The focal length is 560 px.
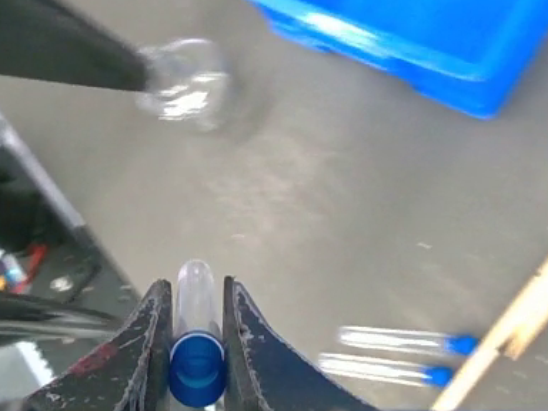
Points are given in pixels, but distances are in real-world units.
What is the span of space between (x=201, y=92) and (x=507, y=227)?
24.2cm

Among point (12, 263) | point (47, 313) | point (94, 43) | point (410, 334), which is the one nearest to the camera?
point (47, 313)

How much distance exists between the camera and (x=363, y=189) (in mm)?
422

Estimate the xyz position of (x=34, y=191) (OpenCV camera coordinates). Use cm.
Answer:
(-23.3, -1.3, 52.5)

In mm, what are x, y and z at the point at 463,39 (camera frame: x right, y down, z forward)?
(132, -117, 410)

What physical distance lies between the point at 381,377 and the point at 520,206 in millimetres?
145

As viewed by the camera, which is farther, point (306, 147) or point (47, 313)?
point (306, 147)

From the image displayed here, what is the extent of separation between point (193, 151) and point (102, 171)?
0.10 meters

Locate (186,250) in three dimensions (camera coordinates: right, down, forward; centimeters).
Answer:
(-7.5, 3.8, 47.0)

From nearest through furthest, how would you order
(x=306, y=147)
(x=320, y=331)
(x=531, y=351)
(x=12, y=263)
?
1. (x=531, y=351)
2. (x=320, y=331)
3. (x=306, y=147)
4. (x=12, y=263)

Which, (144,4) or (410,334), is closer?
(410,334)

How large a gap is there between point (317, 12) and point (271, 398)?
32.7 centimetres

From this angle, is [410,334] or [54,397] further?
[410,334]

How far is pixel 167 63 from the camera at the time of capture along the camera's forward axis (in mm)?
434

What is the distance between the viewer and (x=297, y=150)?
0.45 m

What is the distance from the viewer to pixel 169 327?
0.366 ft

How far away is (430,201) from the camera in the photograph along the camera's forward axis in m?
0.40

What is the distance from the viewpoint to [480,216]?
0.39 metres

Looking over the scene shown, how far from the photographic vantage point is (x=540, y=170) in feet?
1.24

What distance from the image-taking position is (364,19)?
44.4cm

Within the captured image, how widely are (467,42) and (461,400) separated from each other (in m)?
0.24

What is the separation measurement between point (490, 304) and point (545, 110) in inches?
5.20

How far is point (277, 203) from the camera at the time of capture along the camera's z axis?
0.45 meters
